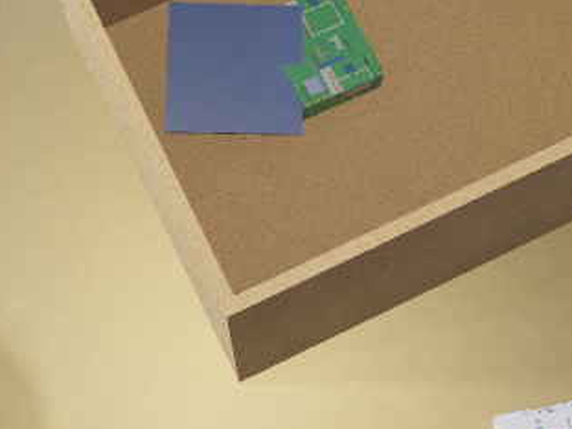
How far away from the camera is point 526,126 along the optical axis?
101.2 cm

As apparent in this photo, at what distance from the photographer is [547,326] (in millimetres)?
971

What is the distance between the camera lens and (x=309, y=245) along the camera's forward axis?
985mm

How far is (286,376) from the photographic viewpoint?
960 mm

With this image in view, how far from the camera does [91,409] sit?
954 mm

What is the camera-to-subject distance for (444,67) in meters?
1.02
